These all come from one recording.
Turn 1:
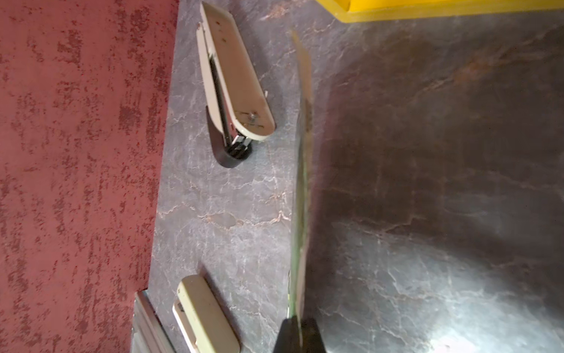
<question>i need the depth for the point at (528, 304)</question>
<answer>Approx. 9.5 centimeters</answer>
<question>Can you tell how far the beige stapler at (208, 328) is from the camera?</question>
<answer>Approx. 24.6 centimeters</answer>
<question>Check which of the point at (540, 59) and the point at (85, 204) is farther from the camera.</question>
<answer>The point at (85, 204)</answer>
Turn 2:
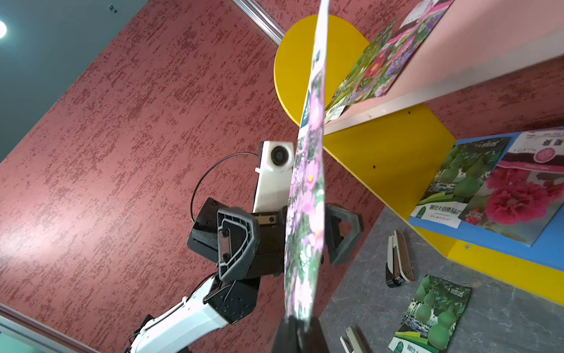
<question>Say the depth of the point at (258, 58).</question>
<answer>Approx. 83.7 centimeters</answer>
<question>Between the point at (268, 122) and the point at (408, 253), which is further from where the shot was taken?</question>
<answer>The point at (268, 122)</answer>
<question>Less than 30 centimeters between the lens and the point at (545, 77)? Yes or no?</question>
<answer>No</answer>
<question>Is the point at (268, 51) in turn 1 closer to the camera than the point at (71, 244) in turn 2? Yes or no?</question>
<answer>Yes</answer>
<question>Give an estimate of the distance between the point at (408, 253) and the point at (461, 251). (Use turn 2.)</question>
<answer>Approx. 14.3 centimeters</answer>
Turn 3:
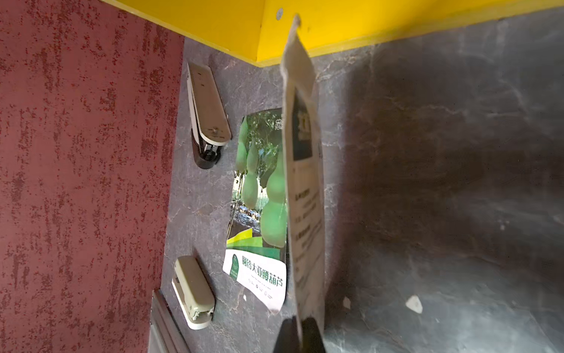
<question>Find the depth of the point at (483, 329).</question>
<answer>Approx. 10.7 centimeters</answer>
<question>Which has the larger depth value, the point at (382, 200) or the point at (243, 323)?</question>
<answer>The point at (243, 323)</answer>
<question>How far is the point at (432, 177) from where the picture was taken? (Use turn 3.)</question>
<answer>Approx. 13.0 centimeters</answer>
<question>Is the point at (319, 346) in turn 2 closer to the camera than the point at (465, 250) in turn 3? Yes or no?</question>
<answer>Yes</answer>
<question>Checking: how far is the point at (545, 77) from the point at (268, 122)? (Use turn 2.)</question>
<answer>Approx. 66.2 centimeters</answer>
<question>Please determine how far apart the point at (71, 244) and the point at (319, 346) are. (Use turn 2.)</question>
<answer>Approx. 84.6 centimeters</answer>
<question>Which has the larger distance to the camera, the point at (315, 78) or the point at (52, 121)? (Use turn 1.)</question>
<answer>The point at (52, 121)</answer>
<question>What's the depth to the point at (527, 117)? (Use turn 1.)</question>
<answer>Approx. 10.0 centimeters</answer>
